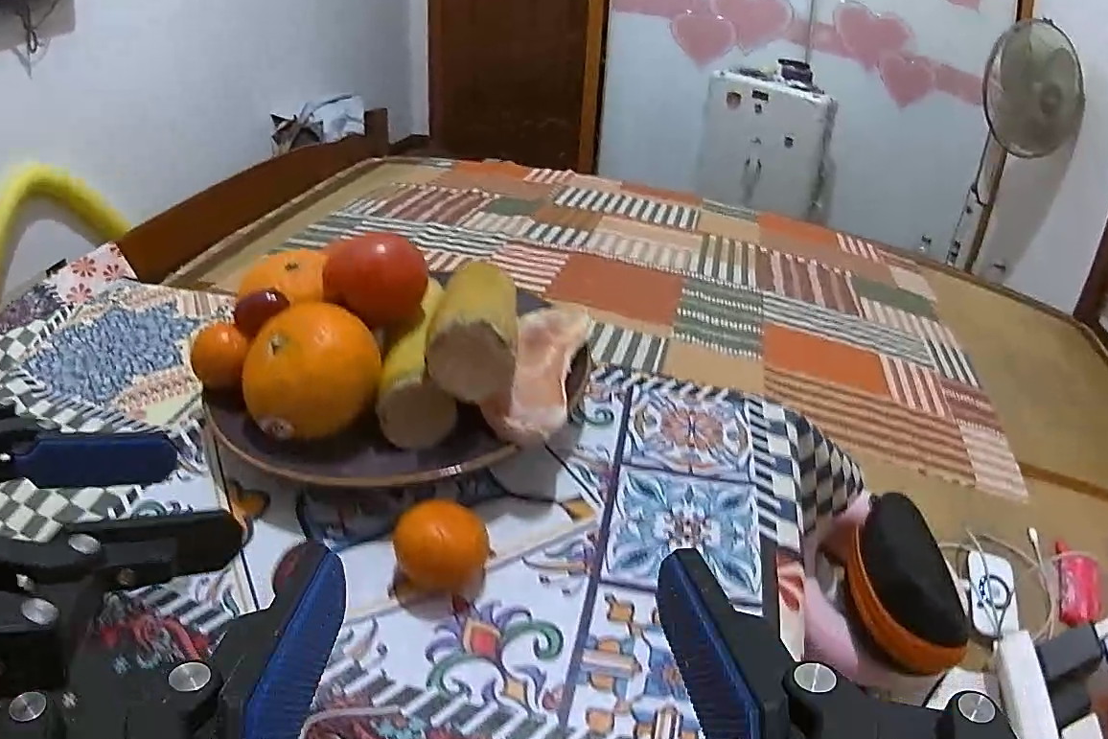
which is smaller irl, the tomato at <379, 274> or the small orange at <437, 539>
Answer in JSON.
=> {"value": "small orange"}
The small orange at <437, 539> is the goal; which way does the patterned cloth at <799, 313> move relative to the camera: farther or closer? Answer in JSON.
=> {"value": "closer"}
the spot where the plate at <352, 460> is: what camera-relative move (left/right, up/down, forward/back) gets the small orange at <437, 539> there? Report lengths in centimeters. A rough figure will do. Positive means left and up and forward. Answer in JSON.
=> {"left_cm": 4, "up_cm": 2, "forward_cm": 5}
